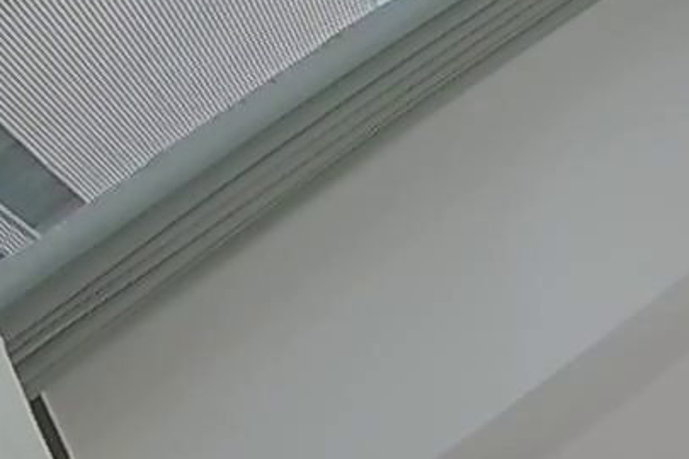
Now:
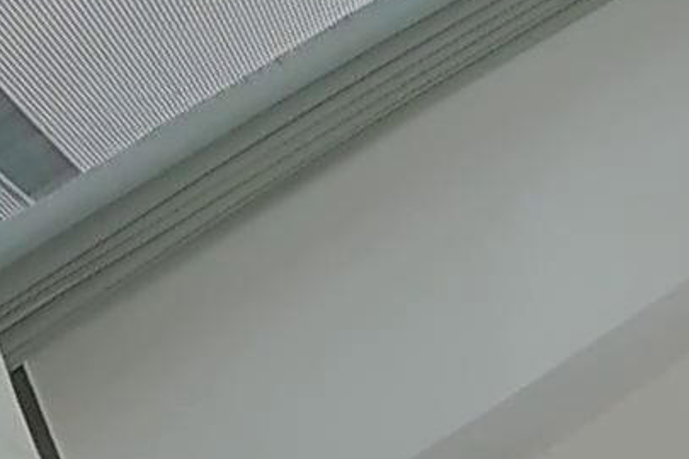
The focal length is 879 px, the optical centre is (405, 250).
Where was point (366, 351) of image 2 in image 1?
[377, 360]
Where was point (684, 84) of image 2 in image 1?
[675, 78]
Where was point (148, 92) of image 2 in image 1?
[148, 119]
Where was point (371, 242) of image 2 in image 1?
[376, 253]
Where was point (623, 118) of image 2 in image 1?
[617, 115]
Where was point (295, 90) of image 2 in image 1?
[292, 108]
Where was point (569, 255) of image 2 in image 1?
[571, 254]
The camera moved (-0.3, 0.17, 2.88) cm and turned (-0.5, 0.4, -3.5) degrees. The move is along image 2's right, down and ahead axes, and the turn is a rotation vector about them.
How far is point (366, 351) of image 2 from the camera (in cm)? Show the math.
Same point in image 1: (377, 360)
Lens distortion: small
Without the rotation = (377, 360) rotated by (0.5, -0.4, 3.5) degrees = (364, 350)
Shift in x = 364 − 366 = -2 px, too small to triangulate
Depth by eye ≈ 204.0 cm
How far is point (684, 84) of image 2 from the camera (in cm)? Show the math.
Same point in image 1: (675, 78)
Lens distortion: too large to triangulate
Depth by eye ≈ 219.6 cm
